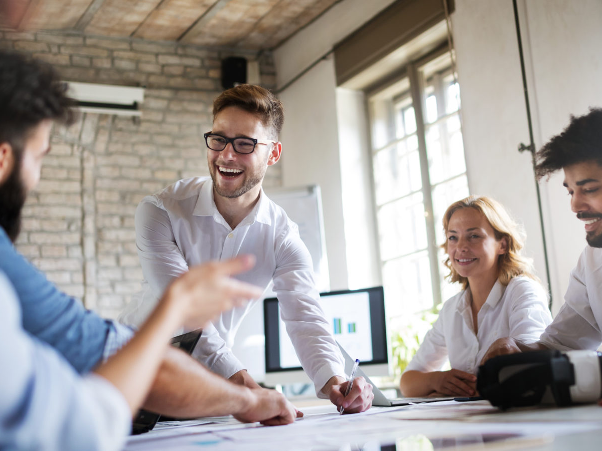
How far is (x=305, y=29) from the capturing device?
5824mm

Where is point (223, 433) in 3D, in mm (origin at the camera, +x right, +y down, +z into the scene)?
(-152, 412, 1330)

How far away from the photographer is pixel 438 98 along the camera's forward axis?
16.1 feet

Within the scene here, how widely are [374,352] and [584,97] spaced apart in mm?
1664

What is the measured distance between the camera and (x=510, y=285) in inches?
99.8

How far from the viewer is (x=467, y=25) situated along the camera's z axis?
4.15 metres

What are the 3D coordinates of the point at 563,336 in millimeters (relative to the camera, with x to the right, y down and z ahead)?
(767, 326, 1950)

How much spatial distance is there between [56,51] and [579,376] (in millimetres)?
5237

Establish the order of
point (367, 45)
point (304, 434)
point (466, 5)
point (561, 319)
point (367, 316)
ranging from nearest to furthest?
point (304, 434)
point (561, 319)
point (367, 316)
point (466, 5)
point (367, 45)

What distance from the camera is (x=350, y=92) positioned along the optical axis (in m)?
5.53

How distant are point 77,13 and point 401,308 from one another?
3.44 metres

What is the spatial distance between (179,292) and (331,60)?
495 cm

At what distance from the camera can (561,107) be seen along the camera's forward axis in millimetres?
3477

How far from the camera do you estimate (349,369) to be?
2365mm

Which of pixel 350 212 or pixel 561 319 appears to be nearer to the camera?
pixel 561 319

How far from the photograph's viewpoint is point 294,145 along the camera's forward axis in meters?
6.07

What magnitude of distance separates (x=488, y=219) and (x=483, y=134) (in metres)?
1.47

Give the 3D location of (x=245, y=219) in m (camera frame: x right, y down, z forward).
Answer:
(-0.19, -0.02, 2.35)

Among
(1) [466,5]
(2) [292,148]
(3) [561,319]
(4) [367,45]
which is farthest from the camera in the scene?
(2) [292,148]

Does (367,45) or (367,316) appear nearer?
(367,316)

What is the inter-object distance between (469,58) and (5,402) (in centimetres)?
399

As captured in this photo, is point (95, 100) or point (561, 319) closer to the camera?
point (561, 319)

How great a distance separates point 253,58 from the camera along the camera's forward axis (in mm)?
6261
